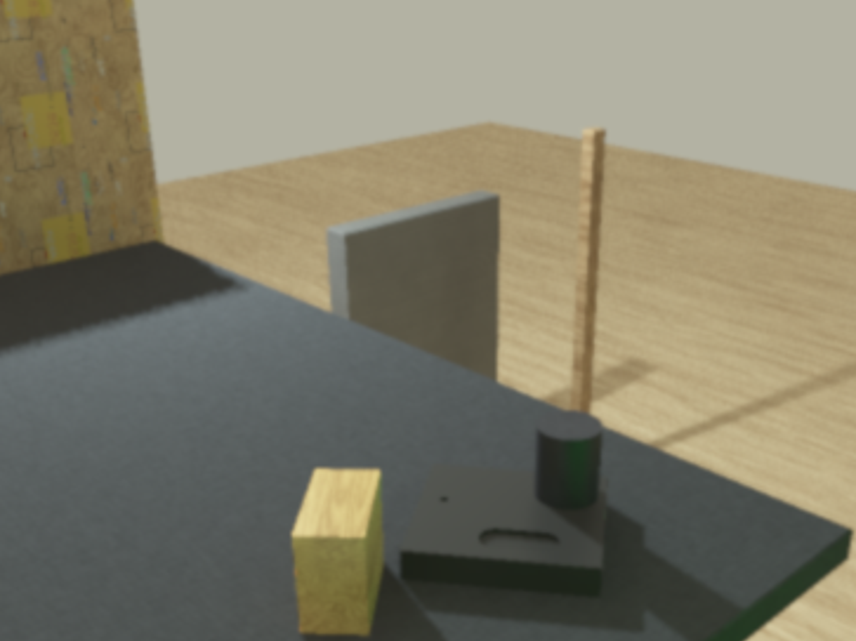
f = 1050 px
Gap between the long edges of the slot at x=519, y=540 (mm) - 26 mm
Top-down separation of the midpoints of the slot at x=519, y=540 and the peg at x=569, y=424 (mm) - 75 mm
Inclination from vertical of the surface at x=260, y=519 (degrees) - 90°
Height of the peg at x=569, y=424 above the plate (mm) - 59 mm
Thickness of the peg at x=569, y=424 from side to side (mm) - 49 mm
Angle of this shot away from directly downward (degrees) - 69°
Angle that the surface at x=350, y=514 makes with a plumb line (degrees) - 90°
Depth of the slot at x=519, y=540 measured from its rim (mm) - 4 mm
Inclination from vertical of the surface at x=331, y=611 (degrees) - 0°
